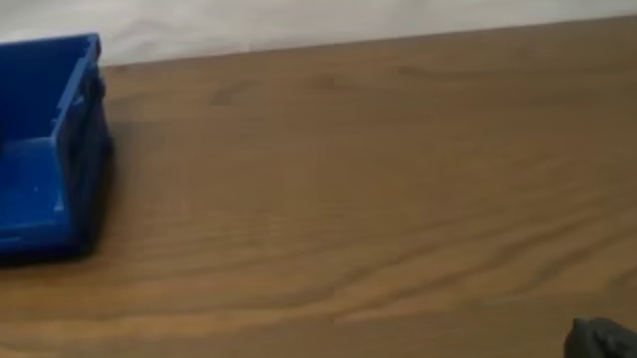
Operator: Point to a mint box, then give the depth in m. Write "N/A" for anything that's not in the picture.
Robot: N/A
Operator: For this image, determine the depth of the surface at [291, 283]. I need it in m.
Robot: About 0.358 m.
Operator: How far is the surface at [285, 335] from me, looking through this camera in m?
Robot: Around 0.329 m.
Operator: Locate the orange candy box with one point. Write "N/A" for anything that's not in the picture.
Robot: N/A
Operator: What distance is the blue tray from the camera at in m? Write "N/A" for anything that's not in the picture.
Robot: 0.345 m, roughly.
